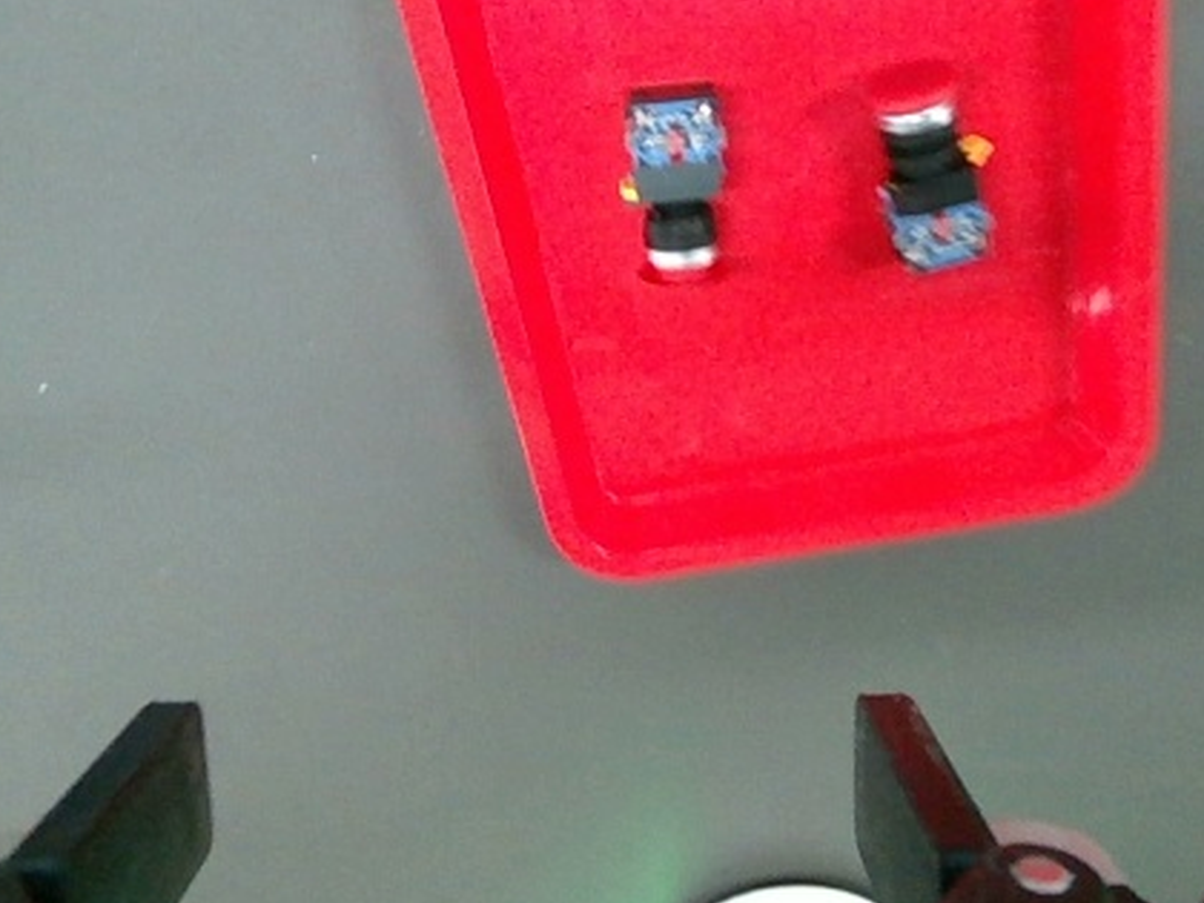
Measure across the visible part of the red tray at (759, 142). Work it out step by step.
Actual span ≈ 26.5 cm
Endpoints: (458, 212), (1163, 50)
Apparent span = √((1163 - 458)² + (212 - 50)²) = 723 px
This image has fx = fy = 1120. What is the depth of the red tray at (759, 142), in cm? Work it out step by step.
Depth = focal length × actual span / apparent span = 1120 × 26.5 / 723 = 41.1 cm
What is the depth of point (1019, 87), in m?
0.427
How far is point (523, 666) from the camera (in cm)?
55.7
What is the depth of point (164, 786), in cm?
13.7
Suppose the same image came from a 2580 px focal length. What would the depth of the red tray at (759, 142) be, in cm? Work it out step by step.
Depth = focal length × actual span / apparent span = 2580 × 26.5 / 723 = 94.6 cm
